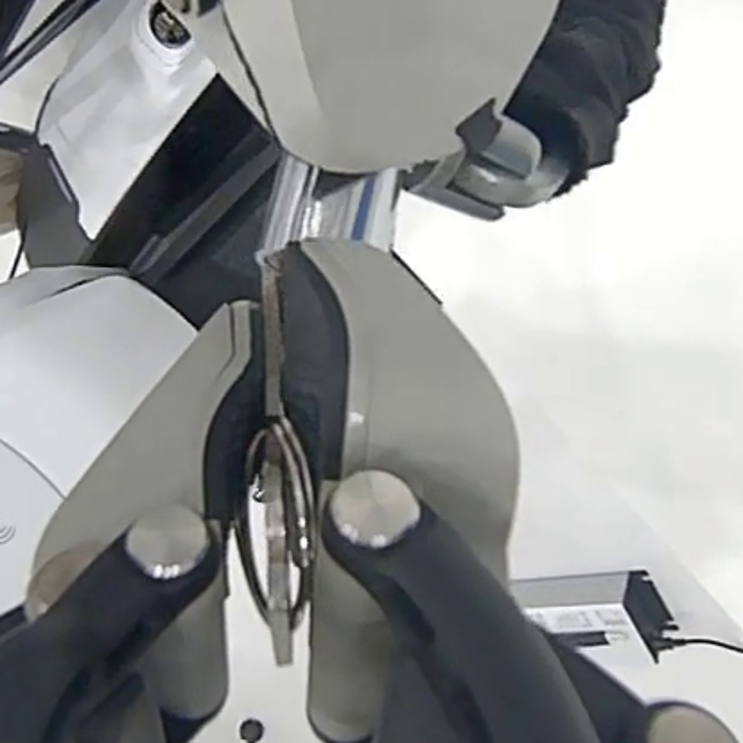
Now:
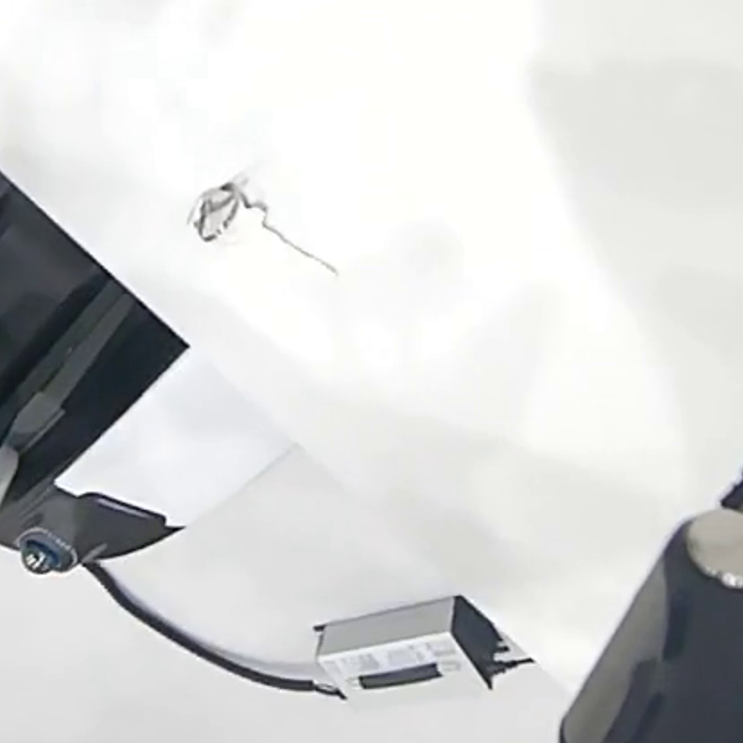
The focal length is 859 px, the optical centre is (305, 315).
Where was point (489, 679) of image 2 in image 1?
[655, 652]
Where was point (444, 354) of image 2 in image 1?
[687, 361]
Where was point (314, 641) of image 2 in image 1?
hidden
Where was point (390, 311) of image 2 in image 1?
[646, 324]
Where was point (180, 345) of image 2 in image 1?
hidden
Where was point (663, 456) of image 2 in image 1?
out of view
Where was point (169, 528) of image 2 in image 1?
hidden
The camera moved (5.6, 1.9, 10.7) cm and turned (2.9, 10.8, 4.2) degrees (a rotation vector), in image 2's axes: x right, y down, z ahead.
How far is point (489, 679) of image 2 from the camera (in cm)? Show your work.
Match in image 1: (655, 652)
Lens distortion: too large to triangulate
Estimated depth ≈ 129.0 cm
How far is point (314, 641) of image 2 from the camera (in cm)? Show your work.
Match in image 1: hidden, so can't triangulate
Estimated depth ≈ 145.6 cm
